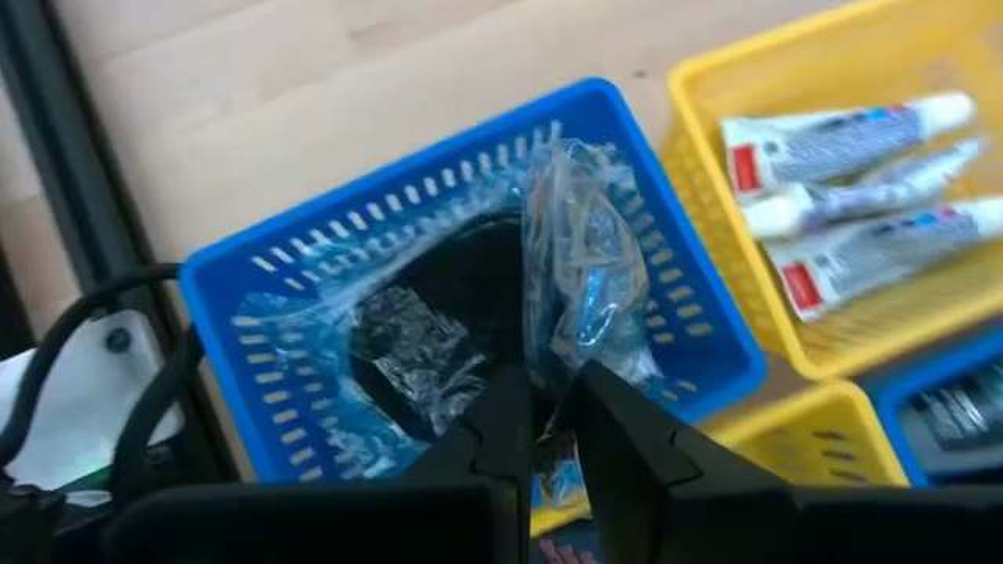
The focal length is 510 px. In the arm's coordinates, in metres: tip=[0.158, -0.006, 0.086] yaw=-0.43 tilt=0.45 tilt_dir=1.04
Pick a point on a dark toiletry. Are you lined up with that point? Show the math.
Dark toiletry: at (455, 320)
Going straight down, the gripper lands at: (518, 358)
Gap right in the image: about -0.024 m
Gap up in the image: about 0.014 m
Image right, in the arm's axes = (cos(yaw), sin(yaw)) = (cos(-0.43), sin(-0.43)) = (0.909, -0.417)
Image up, in the arm's axes = (-sin(yaw), cos(yaw)) = (0.417, 0.909)
Move = gap right * image right + gap up * image up = -0.024 * (0.909, -0.417) + 0.014 * (0.417, 0.909) = (-0.016, 0.023) m
Goal = tip + move = (0.158, -0.006) + (-0.016, 0.023) = (0.142, 0.017) m
Distance to move = sqrt((-0.016)^2 + 0.023^2) = 0.028 m
Lined up (within 0.02 m)? 0.028 >= 0.02, so no
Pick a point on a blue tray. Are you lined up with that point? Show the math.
Blue tray: at (276, 290)
Going straight down, the gripper lands at: (518, 358)
Gap right in the image: about -0.085 m
Gap up in the image: about 0.024 m
Image right, in the arm's axes = (cos(yaw), sin(yaw)) = (cos(-0.43), sin(-0.43)) = (0.909, -0.417)
Image up, in the arm's axes = (-sin(yaw), cos(yaw)) = (0.417, 0.909)
Move = gap right * image right + gap up * image up = -0.085 * (0.909, -0.417) + 0.024 * (0.417, 0.909) = (-0.067, 0.057) m
Goal = tip + move = (0.158, -0.006) + (-0.067, 0.057) = (0.091, 0.051) m
Distance to move = sqrt((-0.067)^2 + 0.057^2) = 0.088 m
Lined up (within 0.02 m)? 0.088 >= 0.02, so no
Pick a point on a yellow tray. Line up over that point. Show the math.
Yellow tray: at (941, 46)
Going straight down, the gripper lands at: (518, 358)
Gap right in the image: about 0.183 m
Gap up in the image: about 0.133 m
Image right, in the arm's axes = (cos(yaw), sin(yaw)) = (cos(-0.43), sin(-0.43)) = (0.909, -0.417)
Image up, in the arm's axes = (-sin(yaw), cos(yaw)) = (0.417, 0.909)
Move = gap right * image right + gap up * image up = 0.183 * (0.909, -0.417) + 0.133 * (0.417, 0.909) = (0.222, 0.045) m
Goal = tip + move = (0.158, -0.006) + (0.222, 0.045) = (0.380, 0.039) m
Distance to move = sqrt(0.222^2 + 0.045^2) = 0.227 m
Lined up before moving (within 0.02 m)? 0.227 >= 0.02, so no
